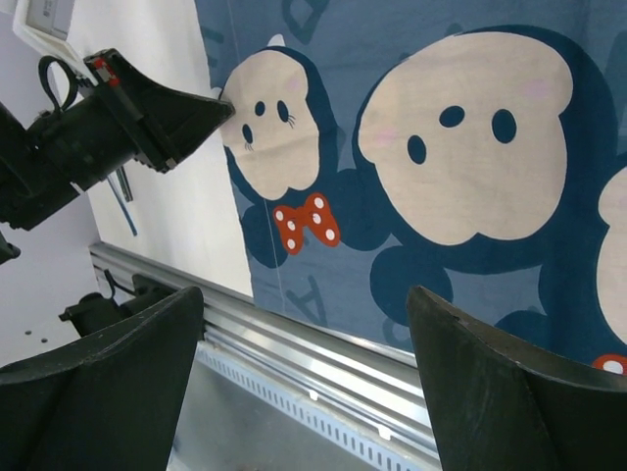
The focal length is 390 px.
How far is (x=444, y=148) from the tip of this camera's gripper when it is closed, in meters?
0.162

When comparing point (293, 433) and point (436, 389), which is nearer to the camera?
point (436, 389)

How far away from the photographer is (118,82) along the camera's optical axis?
0.290 meters

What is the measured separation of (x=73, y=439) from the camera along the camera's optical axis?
0.068 m

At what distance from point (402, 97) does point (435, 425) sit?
0.214 metres

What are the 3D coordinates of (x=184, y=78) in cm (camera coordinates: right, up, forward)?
(-14.0, 17.4, 41.4)

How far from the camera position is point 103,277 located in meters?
0.801

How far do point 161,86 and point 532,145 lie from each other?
288mm

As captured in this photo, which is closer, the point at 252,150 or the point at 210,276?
the point at 252,150

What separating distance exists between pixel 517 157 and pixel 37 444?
25.0 cm

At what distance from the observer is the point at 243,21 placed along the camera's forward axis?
1.098ft

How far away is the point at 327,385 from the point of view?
1.390 ft

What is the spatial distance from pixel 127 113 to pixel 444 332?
0.957ft

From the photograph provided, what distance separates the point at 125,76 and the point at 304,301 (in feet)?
0.848

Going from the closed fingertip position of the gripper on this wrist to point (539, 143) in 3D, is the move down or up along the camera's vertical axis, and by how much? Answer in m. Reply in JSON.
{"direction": "up", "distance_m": 0.075}

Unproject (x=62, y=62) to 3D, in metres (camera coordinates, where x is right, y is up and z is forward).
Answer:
(-0.190, 0.133, 0.287)

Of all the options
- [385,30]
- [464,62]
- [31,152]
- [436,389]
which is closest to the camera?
[436,389]

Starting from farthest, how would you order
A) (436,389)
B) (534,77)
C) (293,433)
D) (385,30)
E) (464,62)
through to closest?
1. (293,433)
2. (385,30)
3. (464,62)
4. (534,77)
5. (436,389)

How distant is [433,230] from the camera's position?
0.279m

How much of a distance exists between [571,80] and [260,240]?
303 mm

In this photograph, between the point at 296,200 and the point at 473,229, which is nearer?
the point at 473,229

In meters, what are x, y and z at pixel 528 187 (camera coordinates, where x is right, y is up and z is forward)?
(0.130, 0.031, 0.230)

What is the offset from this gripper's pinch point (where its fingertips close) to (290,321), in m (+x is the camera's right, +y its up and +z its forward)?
(-0.022, -0.072, 0.281)

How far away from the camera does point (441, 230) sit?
275 mm

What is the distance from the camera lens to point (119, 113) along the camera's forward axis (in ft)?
0.972

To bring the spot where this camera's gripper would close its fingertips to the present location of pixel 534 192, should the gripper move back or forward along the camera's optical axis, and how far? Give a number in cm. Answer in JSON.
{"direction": "forward", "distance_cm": 7.9}

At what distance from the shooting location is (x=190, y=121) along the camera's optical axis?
350mm
